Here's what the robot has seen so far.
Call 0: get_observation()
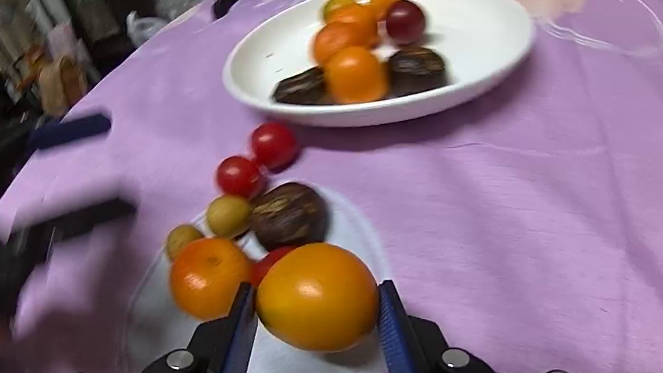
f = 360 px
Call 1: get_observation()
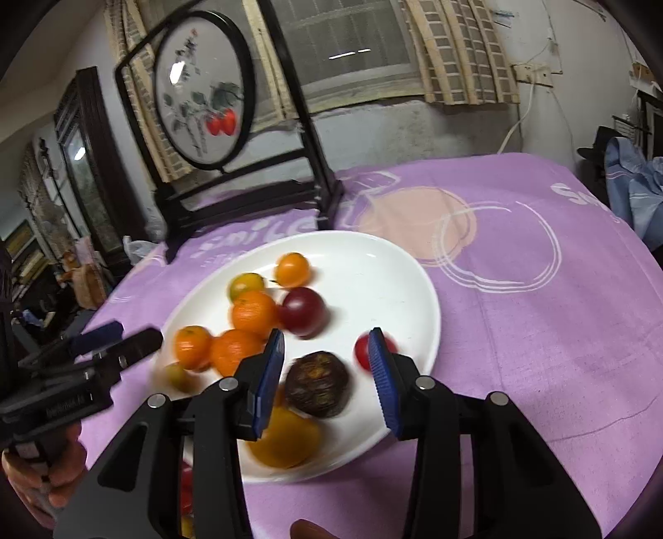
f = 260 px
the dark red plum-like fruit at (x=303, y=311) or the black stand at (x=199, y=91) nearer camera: the dark red plum-like fruit
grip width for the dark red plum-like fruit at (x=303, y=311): 3.8 cm
